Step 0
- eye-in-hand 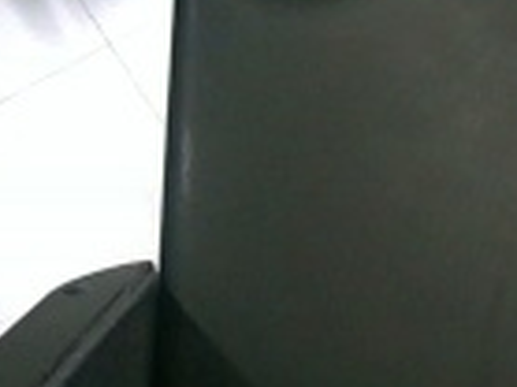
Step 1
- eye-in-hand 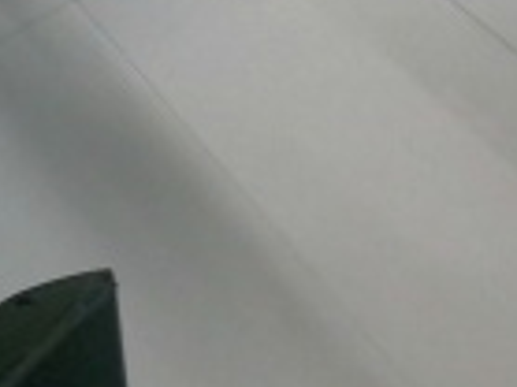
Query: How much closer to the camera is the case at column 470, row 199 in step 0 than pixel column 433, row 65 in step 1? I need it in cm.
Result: 16.6 cm
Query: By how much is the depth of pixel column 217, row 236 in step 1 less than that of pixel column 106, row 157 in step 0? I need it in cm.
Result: 5.4 cm
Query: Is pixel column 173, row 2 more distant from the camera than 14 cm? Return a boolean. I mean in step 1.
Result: true
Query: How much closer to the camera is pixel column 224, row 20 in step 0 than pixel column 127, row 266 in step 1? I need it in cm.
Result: 14.2 cm
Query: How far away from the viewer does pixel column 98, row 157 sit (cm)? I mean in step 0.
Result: 28.5 cm
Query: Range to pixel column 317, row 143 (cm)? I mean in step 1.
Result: 24.0 cm
